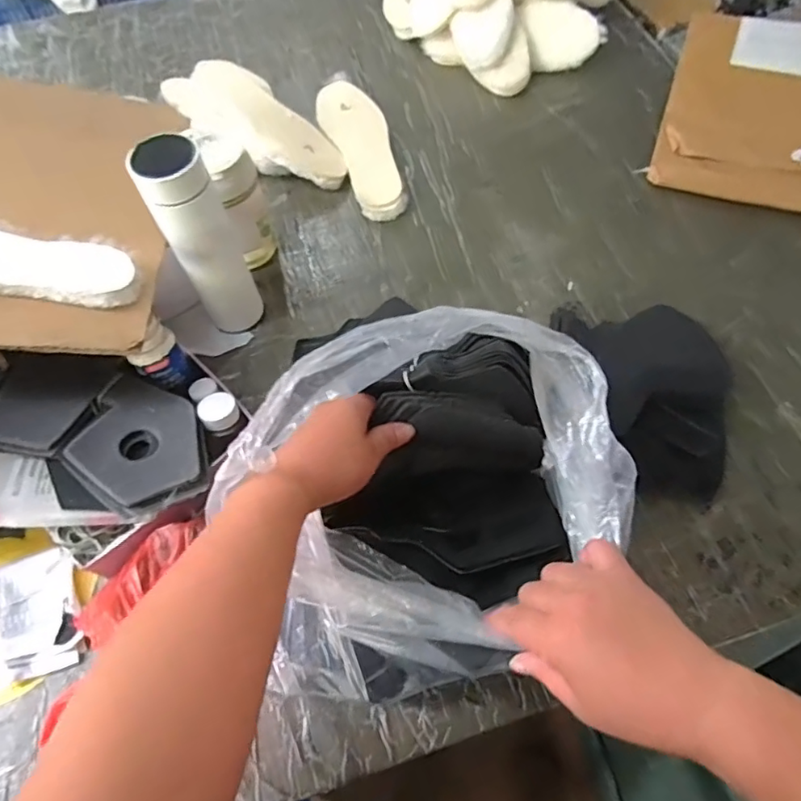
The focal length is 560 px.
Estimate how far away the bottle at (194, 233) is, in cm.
57.8
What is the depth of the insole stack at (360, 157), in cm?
77.1
